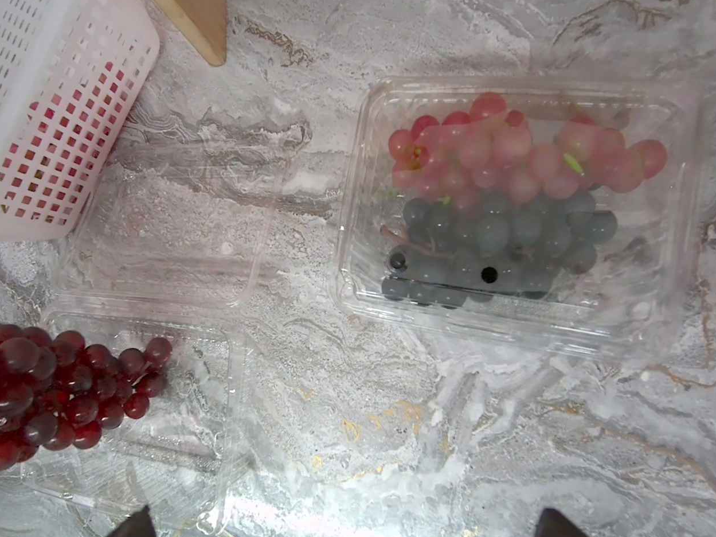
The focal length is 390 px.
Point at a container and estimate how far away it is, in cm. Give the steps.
Position in the image: (610, 311)
Endpoints: (510, 341), (526, 78)
Size in pixels = √((526 - 510)² + (341 - 78)²) = 263 px
Real size ≈ 16.7 cm
Distance = focal length × real size / size in pixels = 390 × 16.7 / 263 = 24.8 cm
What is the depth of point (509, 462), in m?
0.249
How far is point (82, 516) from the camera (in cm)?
33.5
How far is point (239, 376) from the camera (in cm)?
30.5
